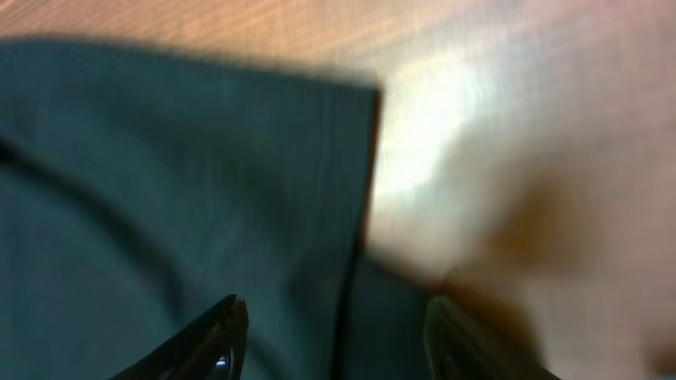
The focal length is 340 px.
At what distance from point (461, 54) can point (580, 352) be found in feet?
0.348

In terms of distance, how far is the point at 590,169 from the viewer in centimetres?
10.6

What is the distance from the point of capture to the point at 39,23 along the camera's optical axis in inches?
7.95

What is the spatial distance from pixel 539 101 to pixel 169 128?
0.169 metres

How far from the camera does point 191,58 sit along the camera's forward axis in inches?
6.55

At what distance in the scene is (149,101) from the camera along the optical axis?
0.182 metres

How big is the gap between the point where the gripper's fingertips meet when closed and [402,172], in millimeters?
58

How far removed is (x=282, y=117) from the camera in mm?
152

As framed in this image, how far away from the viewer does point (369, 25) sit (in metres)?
0.129

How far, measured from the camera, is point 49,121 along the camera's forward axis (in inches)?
8.11

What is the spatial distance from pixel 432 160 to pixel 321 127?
4.6cm

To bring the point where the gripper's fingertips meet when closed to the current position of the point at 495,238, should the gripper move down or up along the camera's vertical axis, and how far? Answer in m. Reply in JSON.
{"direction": "up", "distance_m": 0.018}

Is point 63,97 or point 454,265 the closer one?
point 454,265

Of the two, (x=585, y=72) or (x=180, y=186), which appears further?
(x=180, y=186)

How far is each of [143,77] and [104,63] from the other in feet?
0.096

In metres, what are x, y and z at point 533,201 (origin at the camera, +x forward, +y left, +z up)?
(0.112, -0.066, -0.004)

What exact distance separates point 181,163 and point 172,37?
6.2 cm

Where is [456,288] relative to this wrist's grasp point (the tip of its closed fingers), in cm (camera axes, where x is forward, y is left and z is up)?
(2.9, -4.4, -0.1)

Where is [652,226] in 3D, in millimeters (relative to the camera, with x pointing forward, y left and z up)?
(101, -94, -11)

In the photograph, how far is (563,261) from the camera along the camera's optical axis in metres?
0.111

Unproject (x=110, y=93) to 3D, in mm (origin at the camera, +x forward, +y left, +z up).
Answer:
(191, 126, 53)

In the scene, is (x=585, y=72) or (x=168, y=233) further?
(x=168, y=233)

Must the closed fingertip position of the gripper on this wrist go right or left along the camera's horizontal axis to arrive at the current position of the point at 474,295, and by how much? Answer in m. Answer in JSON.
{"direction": "right", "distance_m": 0.050}

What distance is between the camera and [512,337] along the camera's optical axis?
0.118 m

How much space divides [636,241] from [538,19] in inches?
2.95
